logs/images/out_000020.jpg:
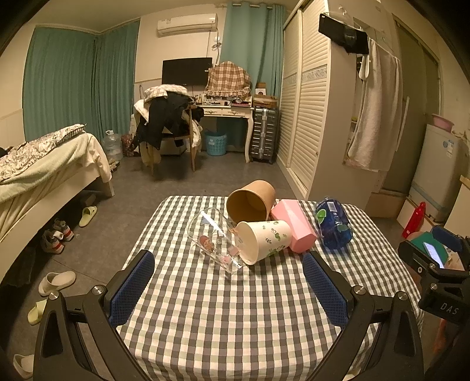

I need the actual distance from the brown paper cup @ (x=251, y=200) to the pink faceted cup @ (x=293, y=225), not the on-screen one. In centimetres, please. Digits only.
12.0
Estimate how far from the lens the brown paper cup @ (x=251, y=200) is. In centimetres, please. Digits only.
39.6
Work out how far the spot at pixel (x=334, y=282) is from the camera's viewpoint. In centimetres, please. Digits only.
7.4
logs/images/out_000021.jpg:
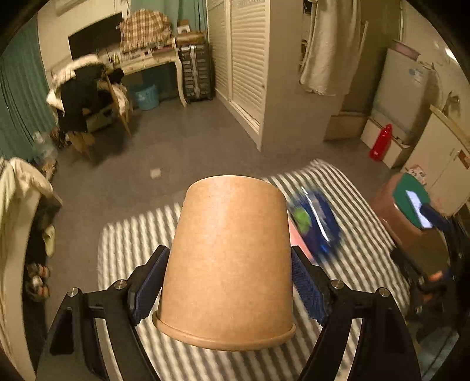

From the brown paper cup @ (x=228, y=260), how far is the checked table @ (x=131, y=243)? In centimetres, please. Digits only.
29.1
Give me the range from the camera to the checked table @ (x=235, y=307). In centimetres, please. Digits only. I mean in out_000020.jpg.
21.8
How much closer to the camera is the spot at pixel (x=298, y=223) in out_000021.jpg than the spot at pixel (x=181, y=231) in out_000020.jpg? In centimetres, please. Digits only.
7.6
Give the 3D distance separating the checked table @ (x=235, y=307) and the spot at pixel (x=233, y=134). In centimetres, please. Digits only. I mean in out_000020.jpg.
249.0
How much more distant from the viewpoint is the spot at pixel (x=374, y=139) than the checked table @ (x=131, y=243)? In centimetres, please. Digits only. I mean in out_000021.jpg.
93.4
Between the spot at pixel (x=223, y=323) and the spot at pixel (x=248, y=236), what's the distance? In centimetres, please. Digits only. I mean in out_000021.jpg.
4.2
